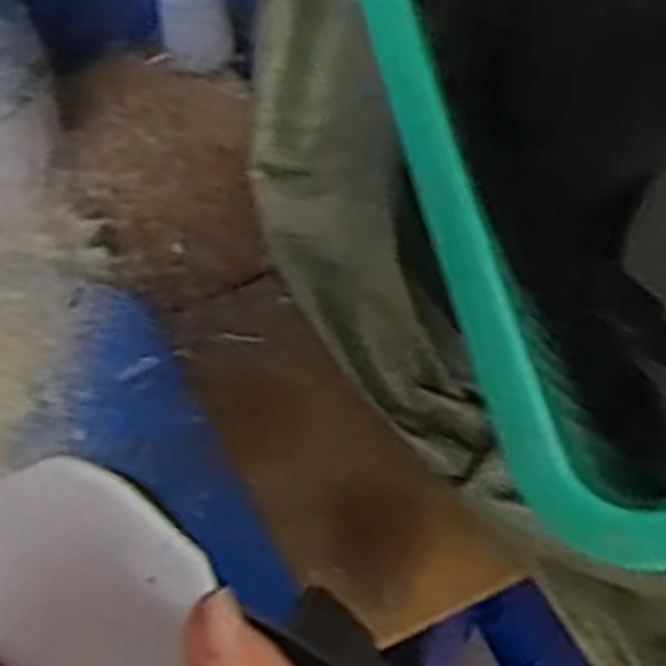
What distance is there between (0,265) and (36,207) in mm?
49

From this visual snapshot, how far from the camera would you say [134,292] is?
658 mm

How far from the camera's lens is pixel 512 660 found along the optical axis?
111.3 cm

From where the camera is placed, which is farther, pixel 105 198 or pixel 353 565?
pixel 105 198

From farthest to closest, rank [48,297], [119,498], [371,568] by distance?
[48,297]
[371,568]
[119,498]

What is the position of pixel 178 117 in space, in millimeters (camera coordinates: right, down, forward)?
(-116, -162, 745)

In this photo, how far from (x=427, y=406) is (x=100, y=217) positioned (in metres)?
0.275

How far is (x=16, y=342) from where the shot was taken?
0.637 metres

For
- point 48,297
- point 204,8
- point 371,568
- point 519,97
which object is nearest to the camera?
point 519,97

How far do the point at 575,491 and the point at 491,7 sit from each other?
260 millimetres

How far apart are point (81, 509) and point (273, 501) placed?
10.06 inches

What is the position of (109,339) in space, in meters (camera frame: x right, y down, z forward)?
(-0.142, 0.004, 0.636)

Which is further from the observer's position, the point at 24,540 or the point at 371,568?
the point at 371,568

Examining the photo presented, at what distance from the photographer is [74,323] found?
2.097 feet

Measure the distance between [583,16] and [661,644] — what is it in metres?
0.315

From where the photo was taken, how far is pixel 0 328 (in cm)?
64.3

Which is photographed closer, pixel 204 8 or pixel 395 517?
pixel 395 517

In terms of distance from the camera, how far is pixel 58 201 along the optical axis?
0.702m

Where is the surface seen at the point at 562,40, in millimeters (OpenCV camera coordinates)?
(108, -138, 476)

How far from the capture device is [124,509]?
334 mm

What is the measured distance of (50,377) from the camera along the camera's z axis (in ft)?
2.046

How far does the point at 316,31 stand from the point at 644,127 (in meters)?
0.228

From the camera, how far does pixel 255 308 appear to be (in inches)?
25.97
